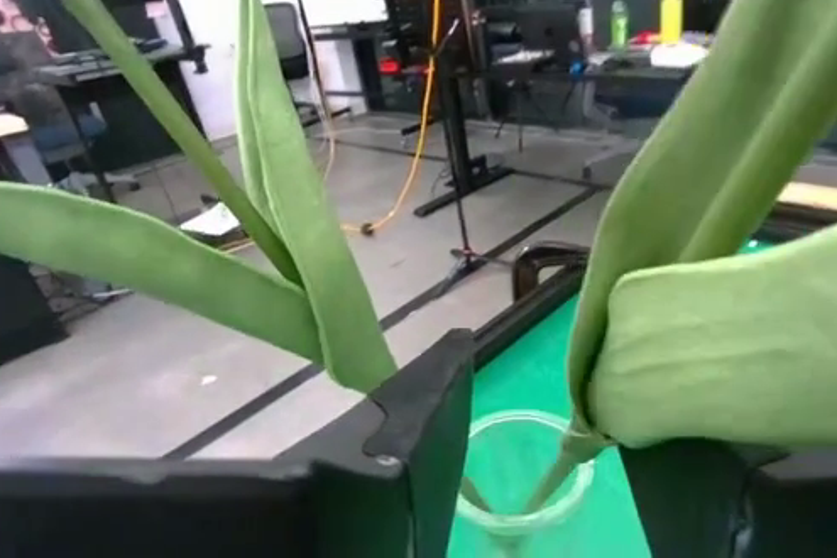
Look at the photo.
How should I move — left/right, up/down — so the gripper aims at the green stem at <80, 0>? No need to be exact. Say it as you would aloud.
seven centimetres left and six centimetres up
